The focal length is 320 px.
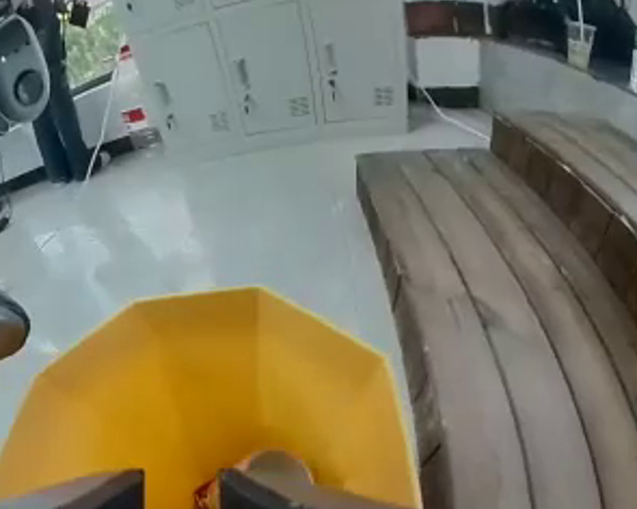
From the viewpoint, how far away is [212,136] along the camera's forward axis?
1.21 metres

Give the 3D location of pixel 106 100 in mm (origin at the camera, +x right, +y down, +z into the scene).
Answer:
(-994, -854, 1400)

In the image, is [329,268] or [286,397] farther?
[329,268]

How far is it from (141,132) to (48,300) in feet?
3.28

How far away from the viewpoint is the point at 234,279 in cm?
67.6

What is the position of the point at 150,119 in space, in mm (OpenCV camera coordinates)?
(-681, -624, 1283)

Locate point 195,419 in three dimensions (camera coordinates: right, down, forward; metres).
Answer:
(-0.104, 0.151, 0.259)

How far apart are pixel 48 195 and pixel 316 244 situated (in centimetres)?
150.7

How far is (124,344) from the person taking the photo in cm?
19.7

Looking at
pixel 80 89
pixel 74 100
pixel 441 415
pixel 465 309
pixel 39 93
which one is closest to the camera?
pixel 441 415

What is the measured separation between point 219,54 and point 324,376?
1183 millimetres

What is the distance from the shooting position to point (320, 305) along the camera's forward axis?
61.1 centimetres

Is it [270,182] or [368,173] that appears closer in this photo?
[368,173]

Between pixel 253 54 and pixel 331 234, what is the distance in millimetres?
725

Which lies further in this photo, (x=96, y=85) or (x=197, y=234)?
(x=96, y=85)

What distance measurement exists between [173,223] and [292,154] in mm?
517

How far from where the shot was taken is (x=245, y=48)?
41.36 inches

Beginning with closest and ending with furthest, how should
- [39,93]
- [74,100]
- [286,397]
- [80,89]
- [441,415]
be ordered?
[286,397], [441,415], [39,93], [74,100], [80,89]

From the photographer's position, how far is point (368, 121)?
49.41 inches

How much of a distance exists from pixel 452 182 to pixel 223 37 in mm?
849

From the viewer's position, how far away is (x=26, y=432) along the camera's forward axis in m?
0.12

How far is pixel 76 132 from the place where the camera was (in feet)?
4.42

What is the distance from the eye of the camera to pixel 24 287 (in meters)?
0.70
